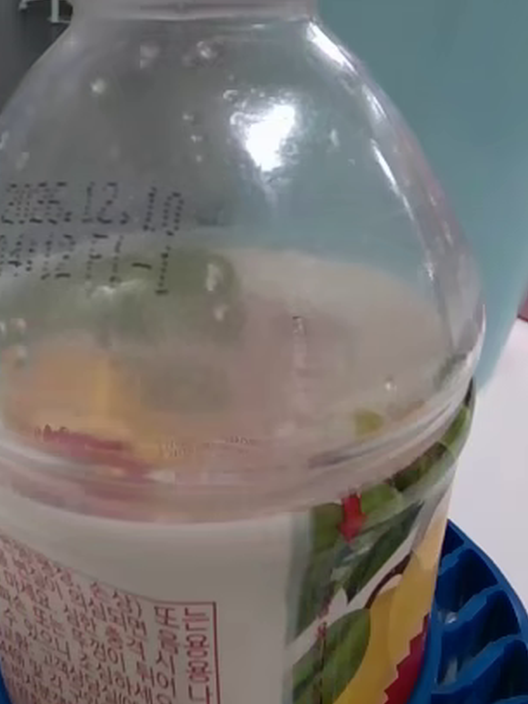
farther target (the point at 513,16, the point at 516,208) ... The point at 516,208.
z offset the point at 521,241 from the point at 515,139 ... 1.5 inches.
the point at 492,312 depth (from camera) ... 11.8 inches.
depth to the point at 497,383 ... 13.7 inches.
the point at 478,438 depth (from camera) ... 12.3 inches.
